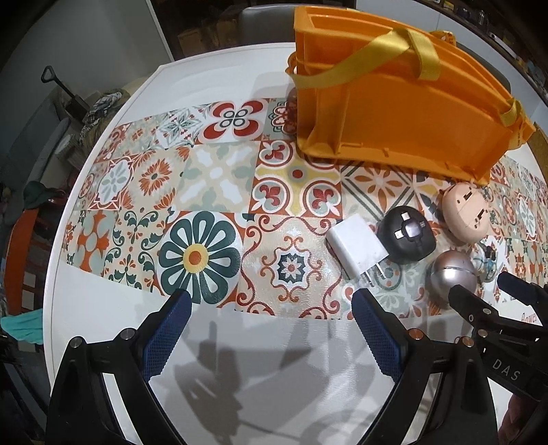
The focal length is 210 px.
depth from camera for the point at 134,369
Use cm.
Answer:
4.8 cm, roughly.
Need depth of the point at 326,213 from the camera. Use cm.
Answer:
The point at 326,213 sits about 19.7 cm away.
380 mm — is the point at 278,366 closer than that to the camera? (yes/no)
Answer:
yes
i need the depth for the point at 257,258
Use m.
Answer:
About 0.188 m.
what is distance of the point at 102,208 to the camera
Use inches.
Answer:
The camera is 9.2 in from the point at 102,208.
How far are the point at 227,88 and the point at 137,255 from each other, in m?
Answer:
roughly 0.301 m
